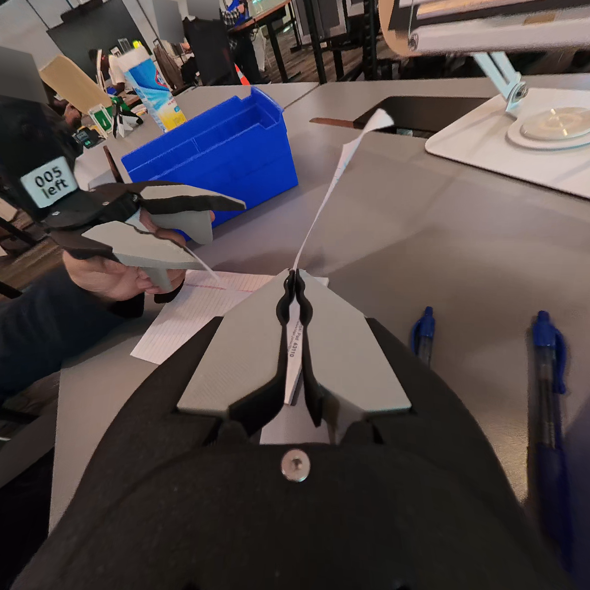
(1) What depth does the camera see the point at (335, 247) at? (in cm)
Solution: 28.5
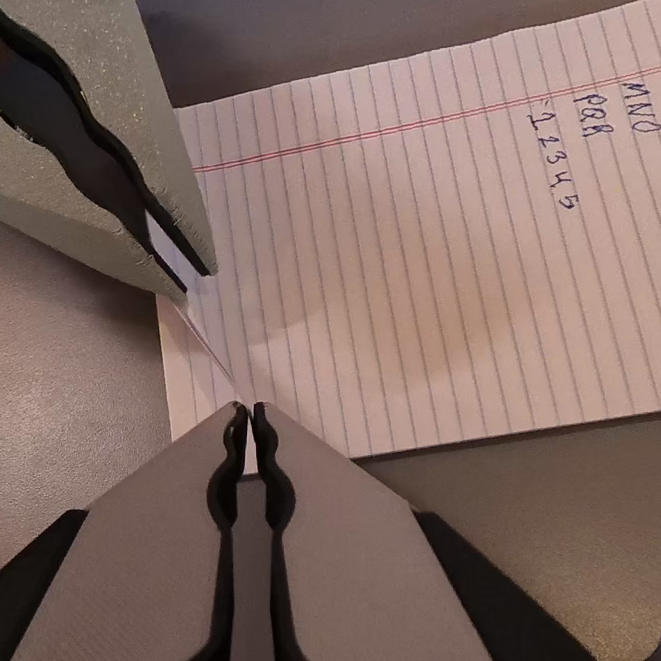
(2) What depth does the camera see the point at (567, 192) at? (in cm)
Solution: 19.6
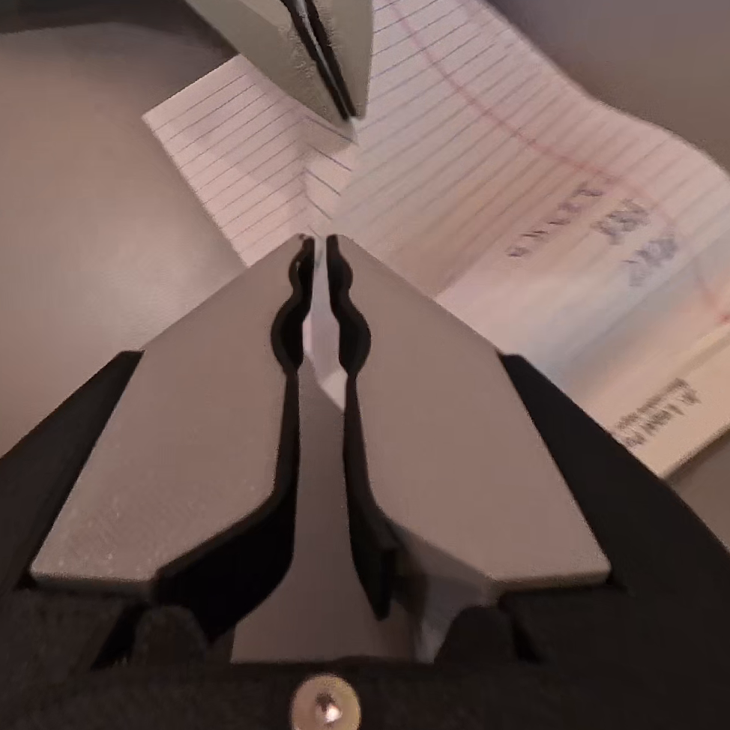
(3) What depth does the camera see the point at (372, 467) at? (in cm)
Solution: 7.9
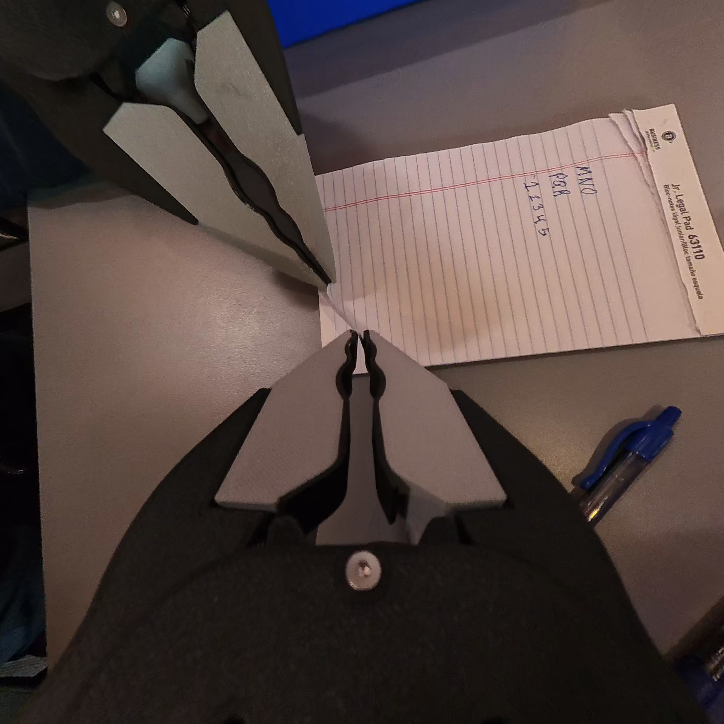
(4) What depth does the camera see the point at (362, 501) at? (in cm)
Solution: 15.8
